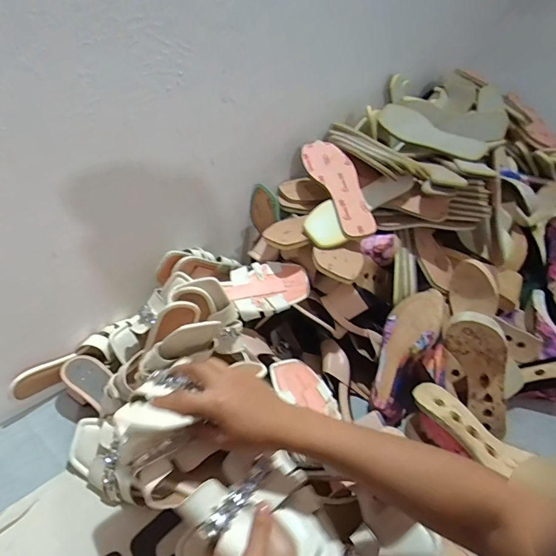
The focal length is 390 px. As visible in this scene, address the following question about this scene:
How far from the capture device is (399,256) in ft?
2.420

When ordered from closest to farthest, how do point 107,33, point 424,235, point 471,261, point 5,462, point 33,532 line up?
point 107,33 → point 33,532 → point 5,462 → point 471,261 → point 424,235

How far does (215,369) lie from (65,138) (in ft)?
1.081

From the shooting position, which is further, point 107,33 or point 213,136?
point 213,136

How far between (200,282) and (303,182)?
1.236ft

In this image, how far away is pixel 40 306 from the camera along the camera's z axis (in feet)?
1.868

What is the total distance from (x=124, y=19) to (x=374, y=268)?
549 mm

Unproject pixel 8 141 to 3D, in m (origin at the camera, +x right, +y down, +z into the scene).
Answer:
(-0.298, -0.150, 0.433)

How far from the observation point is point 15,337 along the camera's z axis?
56.1 centimetres

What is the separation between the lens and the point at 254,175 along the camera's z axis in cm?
75.9

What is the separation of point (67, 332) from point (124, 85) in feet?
1.240

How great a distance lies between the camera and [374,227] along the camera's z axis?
0.666 m

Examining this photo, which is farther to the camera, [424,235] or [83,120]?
[424,235]

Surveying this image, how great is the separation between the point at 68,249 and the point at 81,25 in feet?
0.908

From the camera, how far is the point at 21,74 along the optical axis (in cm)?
41.5

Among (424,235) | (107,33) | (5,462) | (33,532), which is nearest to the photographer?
(107,33)

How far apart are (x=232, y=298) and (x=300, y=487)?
0.988 ft

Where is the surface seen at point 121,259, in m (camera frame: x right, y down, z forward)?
(-0.242, -0.029, 0.607)

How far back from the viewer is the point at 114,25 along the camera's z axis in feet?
1.483

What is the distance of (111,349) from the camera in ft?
2.097

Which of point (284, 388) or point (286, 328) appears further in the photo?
point (286, 328)

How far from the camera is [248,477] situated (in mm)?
392

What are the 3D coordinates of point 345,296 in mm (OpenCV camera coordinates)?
(110, 30, 641)
